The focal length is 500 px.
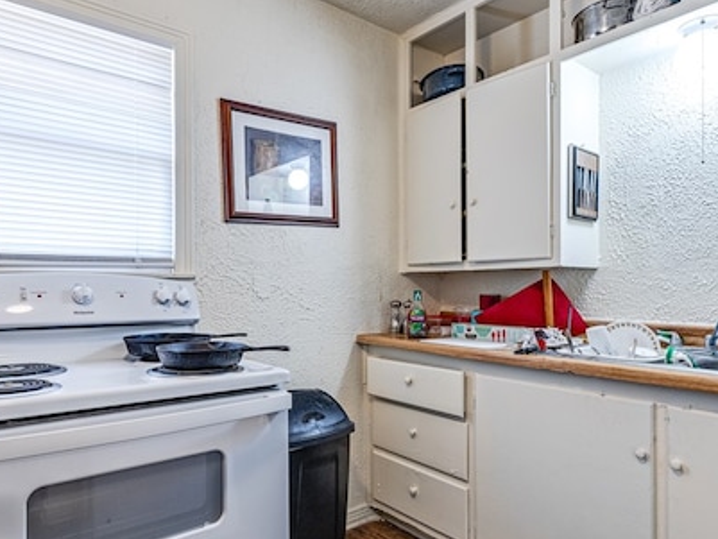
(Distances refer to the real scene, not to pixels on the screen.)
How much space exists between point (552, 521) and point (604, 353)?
1.90 feet

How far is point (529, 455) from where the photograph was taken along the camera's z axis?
166 centimetres

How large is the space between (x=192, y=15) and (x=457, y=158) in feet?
4.02

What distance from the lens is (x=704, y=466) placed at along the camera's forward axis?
1.30m

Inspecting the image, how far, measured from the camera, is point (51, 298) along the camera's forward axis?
1373mm

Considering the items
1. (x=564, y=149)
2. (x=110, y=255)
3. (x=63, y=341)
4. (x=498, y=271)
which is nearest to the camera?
(x=63, y=341)

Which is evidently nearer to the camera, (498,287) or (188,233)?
(188,233)

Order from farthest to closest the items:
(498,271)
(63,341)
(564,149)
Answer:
(498,271) > (564,149) > (63,341)

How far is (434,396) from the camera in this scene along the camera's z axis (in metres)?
1.95

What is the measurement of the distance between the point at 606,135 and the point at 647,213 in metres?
0.37

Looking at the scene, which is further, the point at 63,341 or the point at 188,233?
the point at 188,233

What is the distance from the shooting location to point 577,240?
202 centimetres

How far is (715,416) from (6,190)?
2053 mm

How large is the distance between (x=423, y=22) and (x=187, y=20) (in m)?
1.17

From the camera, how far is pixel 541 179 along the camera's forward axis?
1.99 meters

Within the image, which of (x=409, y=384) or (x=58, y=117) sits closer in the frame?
(x=58, y=117)

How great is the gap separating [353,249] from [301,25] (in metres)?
1.00

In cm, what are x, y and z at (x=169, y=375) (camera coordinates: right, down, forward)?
(-44, 24, 111)

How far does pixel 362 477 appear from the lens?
2.28 meters

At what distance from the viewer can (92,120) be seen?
164 centimetres

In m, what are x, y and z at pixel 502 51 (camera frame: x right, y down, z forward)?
(0.68, -1.05, 2.52)

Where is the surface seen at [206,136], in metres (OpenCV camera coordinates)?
(-0.58, -0.50, 1.88)

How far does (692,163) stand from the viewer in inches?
74.7
